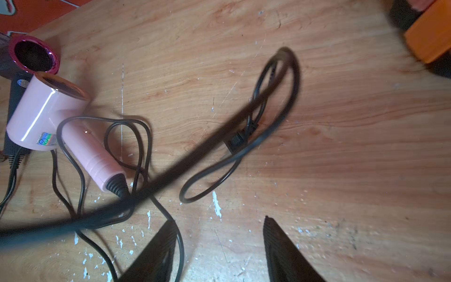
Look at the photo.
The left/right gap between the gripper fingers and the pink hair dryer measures 27.0 centimetres left.
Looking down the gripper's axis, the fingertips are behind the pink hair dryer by 18.6 centimetres.
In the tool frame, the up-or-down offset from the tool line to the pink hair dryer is 2.4 centimetres up.
